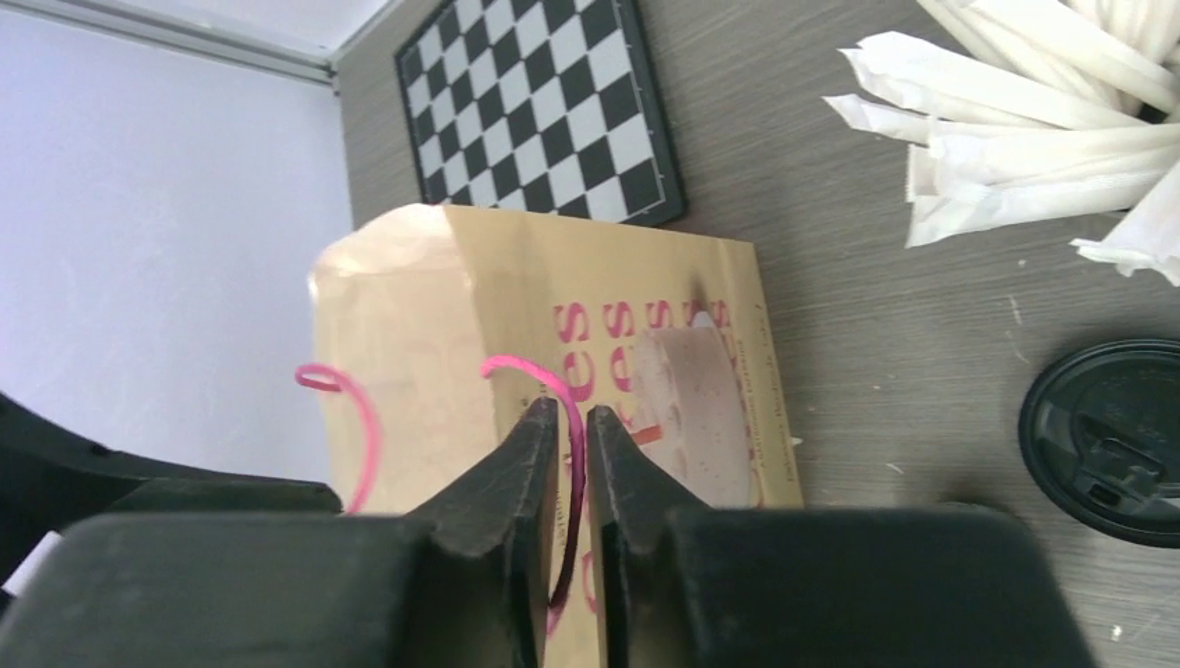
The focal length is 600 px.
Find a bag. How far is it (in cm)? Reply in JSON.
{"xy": [457, 284], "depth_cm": 23.7}
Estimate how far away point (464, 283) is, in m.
0.23
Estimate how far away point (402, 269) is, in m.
0.25
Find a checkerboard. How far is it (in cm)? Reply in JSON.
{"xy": [539, 132], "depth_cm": 53.3}
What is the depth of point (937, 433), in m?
0.35
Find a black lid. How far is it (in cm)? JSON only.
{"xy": [1099, 414], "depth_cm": 28.2}
